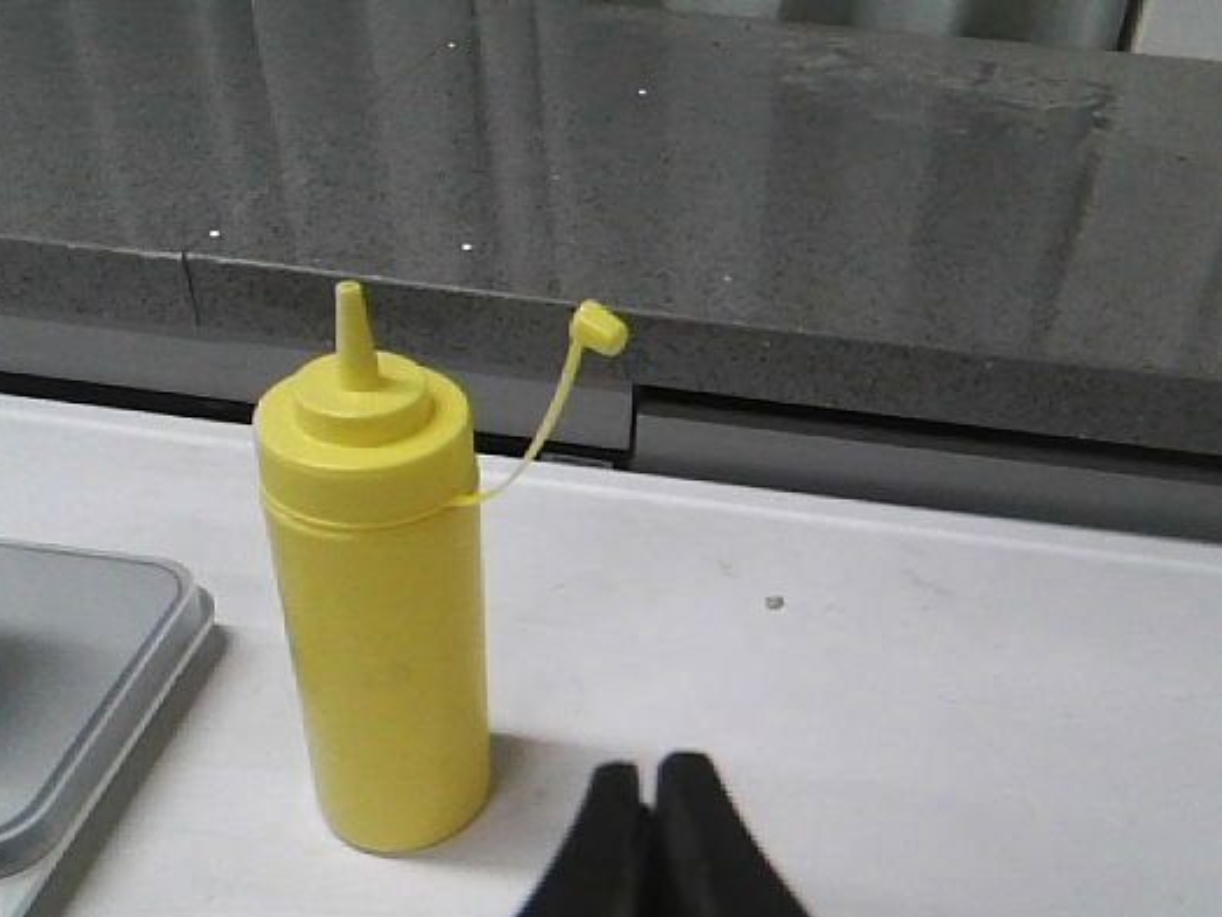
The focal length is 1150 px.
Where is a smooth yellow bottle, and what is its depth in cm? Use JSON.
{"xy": [369, 479], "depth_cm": 30.5}
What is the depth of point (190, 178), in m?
0.640
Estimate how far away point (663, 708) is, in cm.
47.0
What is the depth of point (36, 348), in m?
0.623
